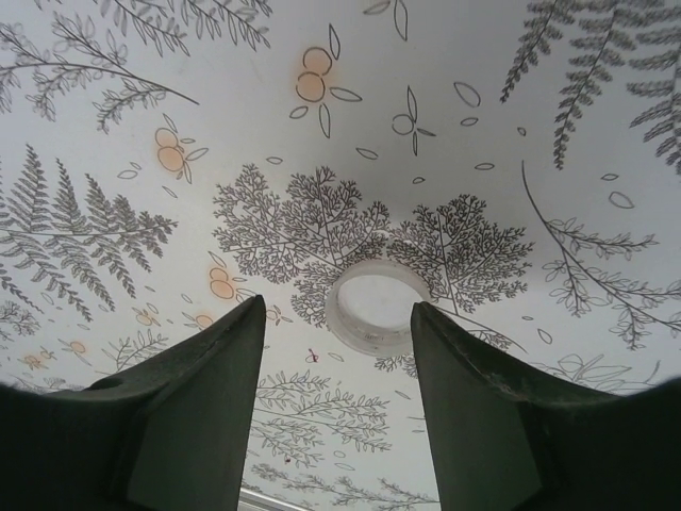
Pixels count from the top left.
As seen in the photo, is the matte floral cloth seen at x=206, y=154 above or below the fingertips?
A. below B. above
B
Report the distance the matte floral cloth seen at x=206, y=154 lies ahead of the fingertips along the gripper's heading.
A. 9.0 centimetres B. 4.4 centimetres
B
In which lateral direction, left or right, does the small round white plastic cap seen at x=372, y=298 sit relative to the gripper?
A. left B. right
B
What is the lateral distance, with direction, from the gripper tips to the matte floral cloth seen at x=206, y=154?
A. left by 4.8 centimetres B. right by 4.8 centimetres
A
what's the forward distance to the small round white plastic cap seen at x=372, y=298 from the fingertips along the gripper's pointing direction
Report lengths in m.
0.015 metres
